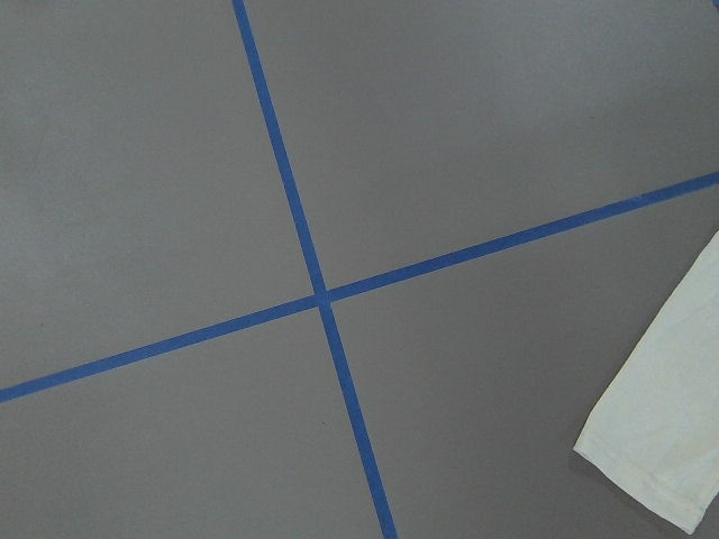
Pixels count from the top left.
**How far away does the point at [410, 435] sit from the point where this was shot? Use millimeters. Roughly is fine. Format: JSON**
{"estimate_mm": 394}

**How far away does the point at [589, 233] sit from the point where this was shot? Use millimeters. Roughly is fine. Format: JSON**
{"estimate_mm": 416}

**How far away does the point at [355, 124] sit from the point where this was shot? Use millimeters. Roughly is fine. Format: JSON**
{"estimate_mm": 444}

**How far away does the point at [307, 163] sit from the point where this was shot? Use millimeters. Roughly is fine. Format: JSON**
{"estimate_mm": 440}

**How far away does the point at [98, 153] sit from the point where this was shot? Use millimeters. Roughly is fine. Format: JSON**
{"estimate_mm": 452}

**How far away does the point at [307, 431] sit from the point where this was shot? Use millimeters. Roughly is fine. Format: JSON**
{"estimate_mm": 398}

**depth of the point at [360, 440]
Use millimeters. Roughly is fine. Format: JSON**
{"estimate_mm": 395}

